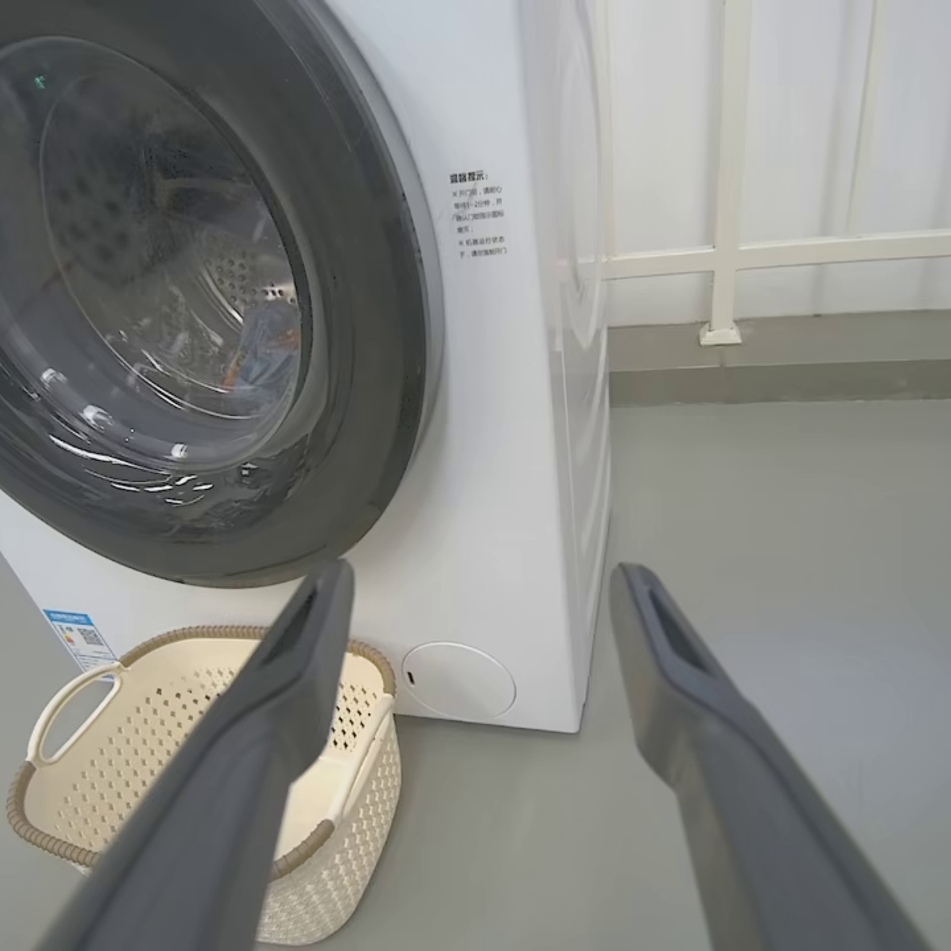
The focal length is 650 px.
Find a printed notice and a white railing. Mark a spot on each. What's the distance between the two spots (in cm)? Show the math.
Printed notice: pixel (477, 193), depth ~ 35.5 cm
White railing: pixel (840, 246), depth ~ 108.9 cm
Offset in the image plane ~ 67.3 cm
Depth offset = 108.9 - 35.5 = 73.4 cm
Straight-line distance = sqrt(offset in the image plane**2 + depth offset**2) = sqrt(67.3**2 + 73.4**2) = 99.6 cm
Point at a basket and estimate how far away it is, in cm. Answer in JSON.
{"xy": [77, 787], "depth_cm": 53.3}
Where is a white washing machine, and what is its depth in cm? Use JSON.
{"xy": [247, 149], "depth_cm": 34.7}
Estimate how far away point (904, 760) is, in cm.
52.4
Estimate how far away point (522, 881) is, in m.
0.49
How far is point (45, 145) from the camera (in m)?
0.47
